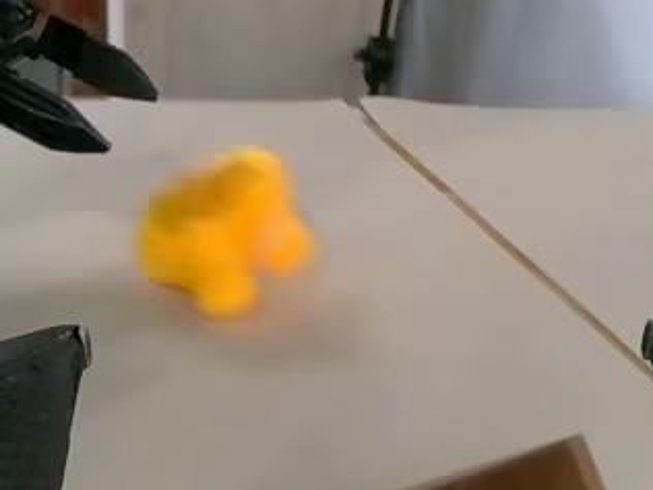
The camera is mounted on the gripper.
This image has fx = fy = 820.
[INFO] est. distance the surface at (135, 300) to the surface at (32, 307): 0.05 m
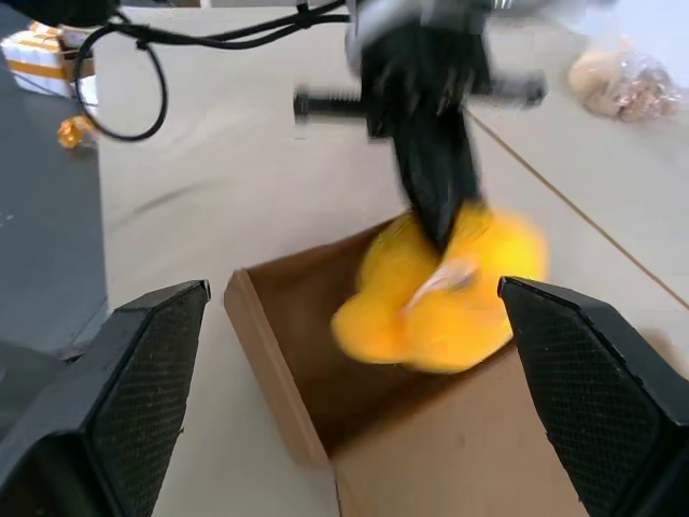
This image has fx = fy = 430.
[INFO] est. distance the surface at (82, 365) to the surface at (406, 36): 0.15 m
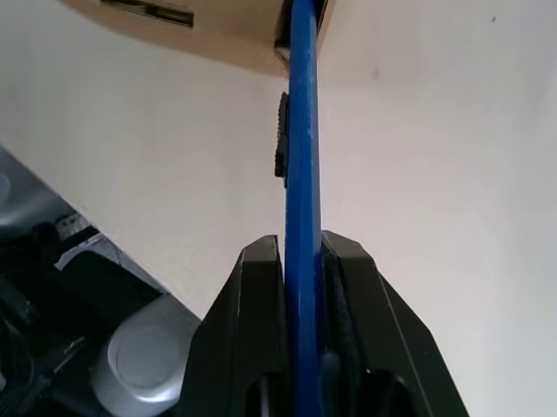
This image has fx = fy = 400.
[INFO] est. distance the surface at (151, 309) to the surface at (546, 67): 0.33 m
